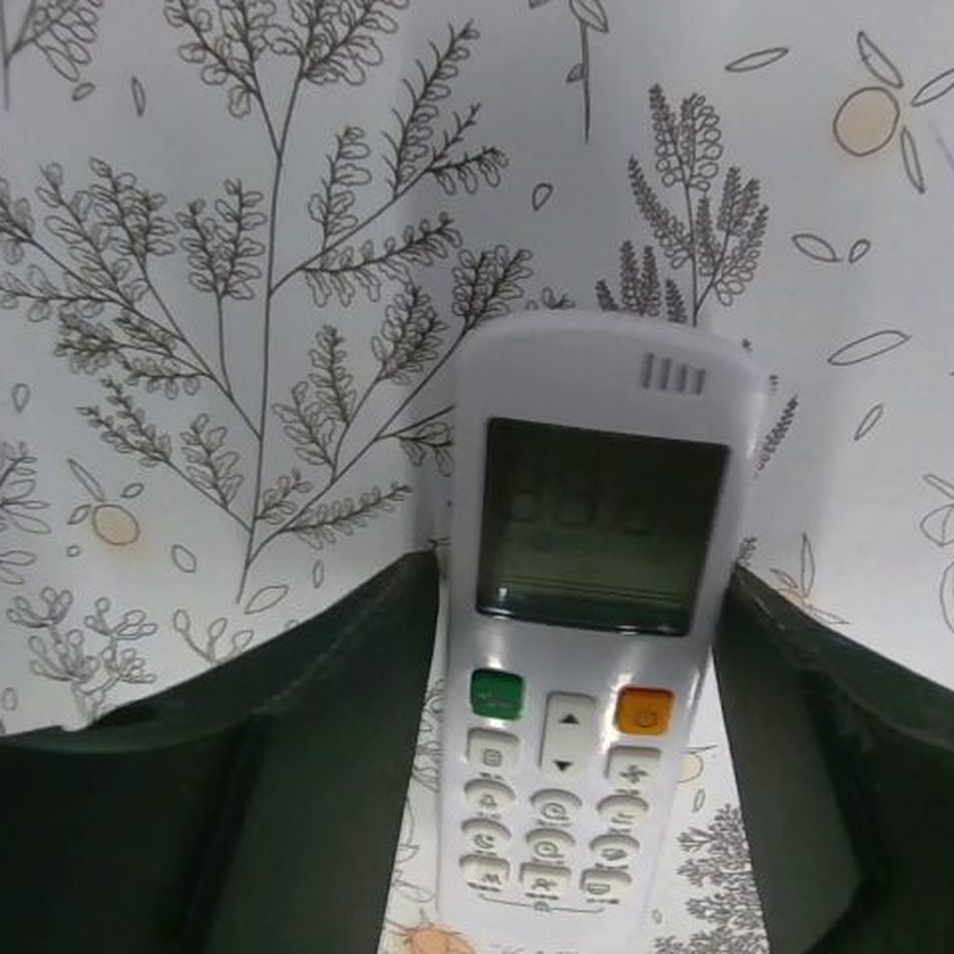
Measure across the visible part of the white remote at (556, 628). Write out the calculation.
Actual size: about 4.6 cm
Edges: (450, 607), (706, 658)
Apparent size = sqrt((706 - 450)^2 + (658 - 607)^2) = 261 px
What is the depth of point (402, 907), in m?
0.203
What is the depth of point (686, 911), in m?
0.201
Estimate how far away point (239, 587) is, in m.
0.155
